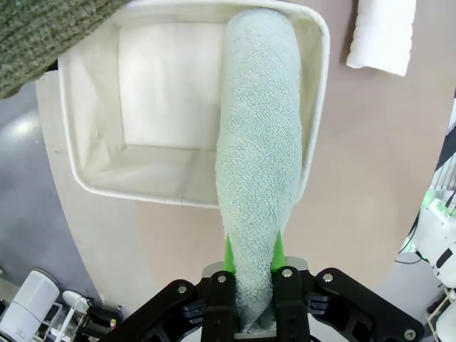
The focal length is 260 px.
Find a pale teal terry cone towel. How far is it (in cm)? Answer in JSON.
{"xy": [258, 164], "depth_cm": 13.5}
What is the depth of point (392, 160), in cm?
40.1
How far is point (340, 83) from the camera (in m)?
0.35
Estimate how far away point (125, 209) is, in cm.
158.9
